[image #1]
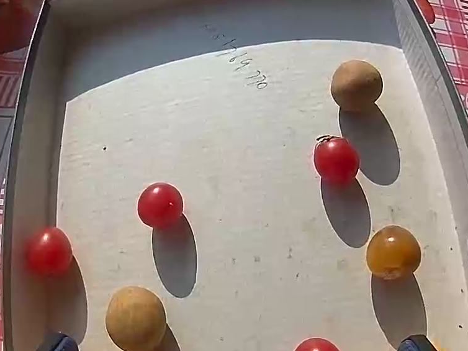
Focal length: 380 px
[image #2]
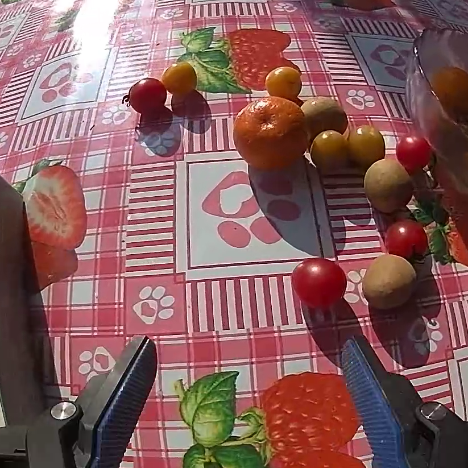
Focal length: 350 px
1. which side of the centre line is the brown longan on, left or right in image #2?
right
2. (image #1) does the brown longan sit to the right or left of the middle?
left
